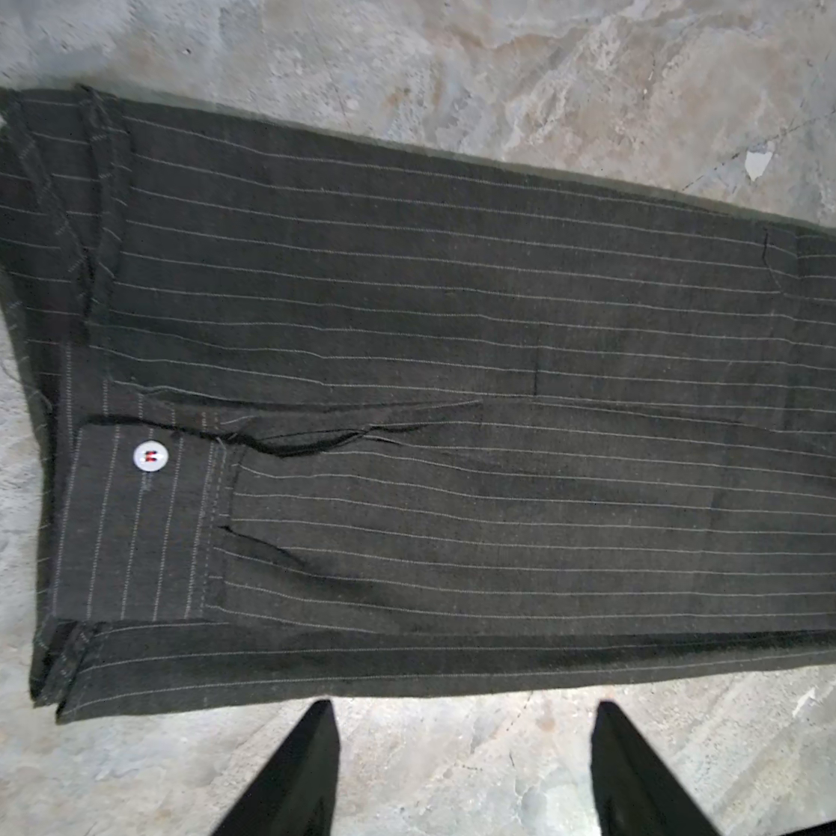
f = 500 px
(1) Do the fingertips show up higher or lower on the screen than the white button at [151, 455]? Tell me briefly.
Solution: In the 2D image, the fingertips appear lower than the white button at [151, 455].
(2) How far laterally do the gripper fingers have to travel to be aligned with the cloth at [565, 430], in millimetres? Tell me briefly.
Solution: Close to 56 millimeters right.
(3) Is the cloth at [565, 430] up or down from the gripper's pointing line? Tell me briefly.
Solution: The gripper should go down.
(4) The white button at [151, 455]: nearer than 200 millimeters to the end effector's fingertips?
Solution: Yes.
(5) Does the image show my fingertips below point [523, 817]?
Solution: No.
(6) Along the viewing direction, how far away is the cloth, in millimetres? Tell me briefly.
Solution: That's 260 millimeters.
